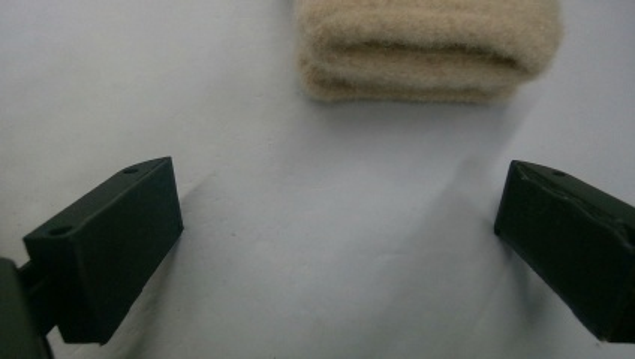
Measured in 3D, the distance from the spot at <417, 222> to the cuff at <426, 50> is 2 inches.
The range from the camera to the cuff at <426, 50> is 3 inches.
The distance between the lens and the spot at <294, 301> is 3 inches.
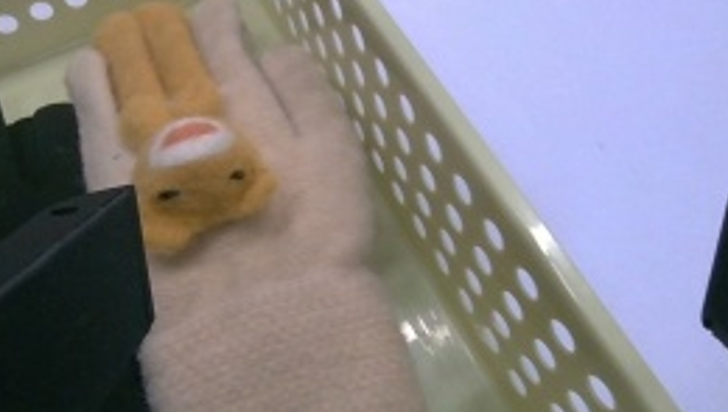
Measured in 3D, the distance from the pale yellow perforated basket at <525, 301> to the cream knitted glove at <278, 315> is 3 inches.
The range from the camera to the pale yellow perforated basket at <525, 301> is 6 inches.
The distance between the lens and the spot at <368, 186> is 8 inches.
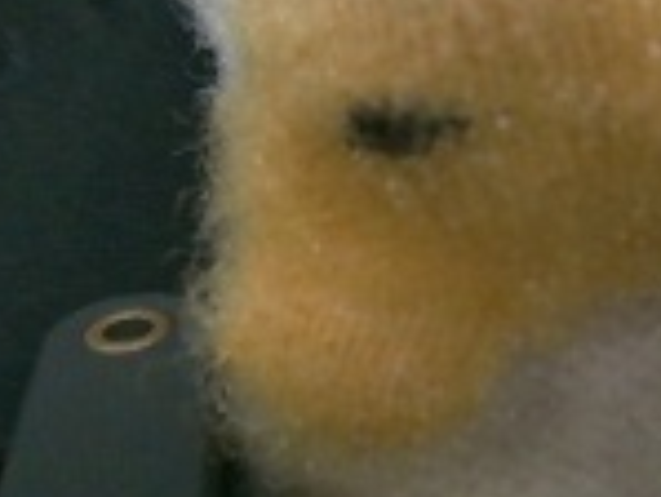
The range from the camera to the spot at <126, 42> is 4 inches.
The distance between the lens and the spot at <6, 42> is 5 inches.
